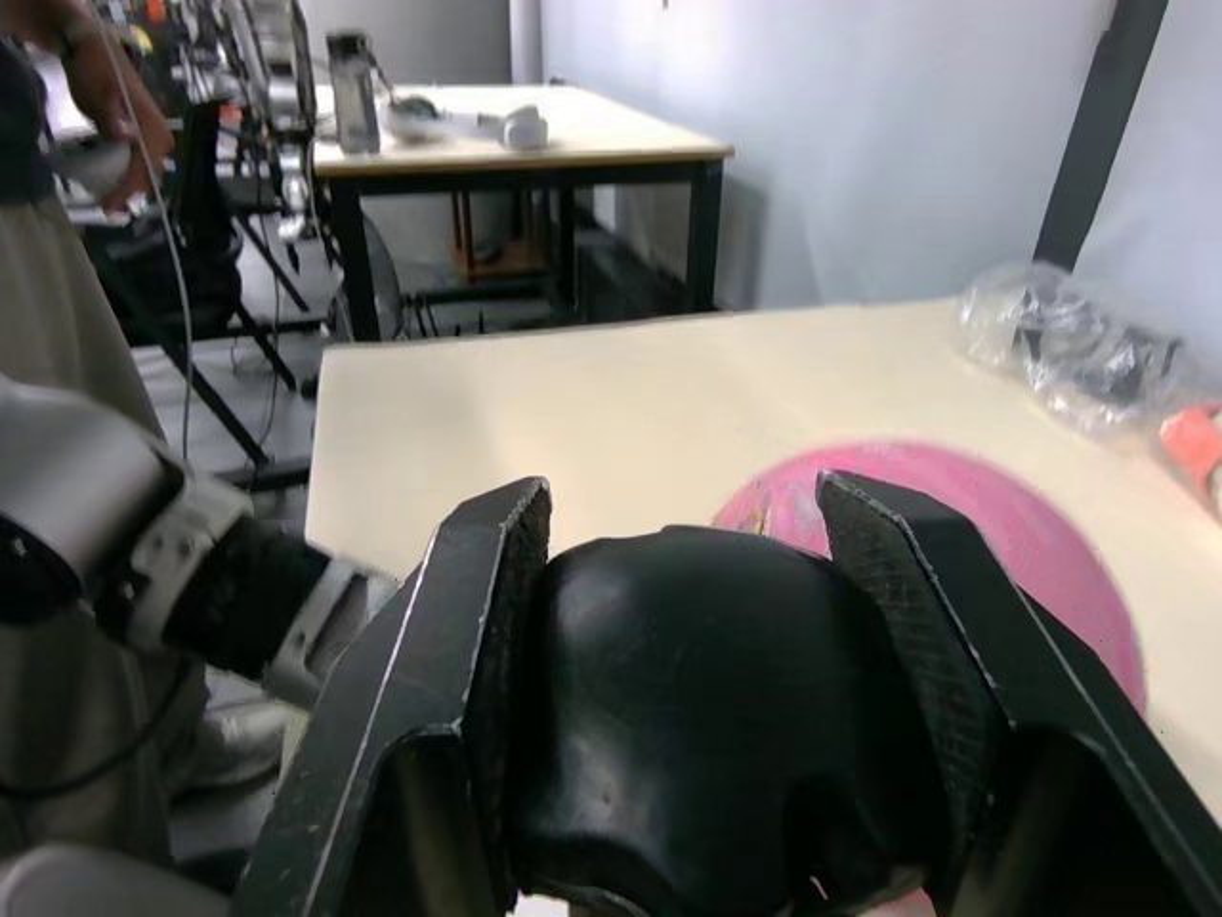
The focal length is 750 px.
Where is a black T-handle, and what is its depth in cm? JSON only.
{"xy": [688, 709], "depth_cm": 6.6}
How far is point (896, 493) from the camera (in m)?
0.08
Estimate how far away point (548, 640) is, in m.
0.08
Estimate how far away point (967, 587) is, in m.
0.07
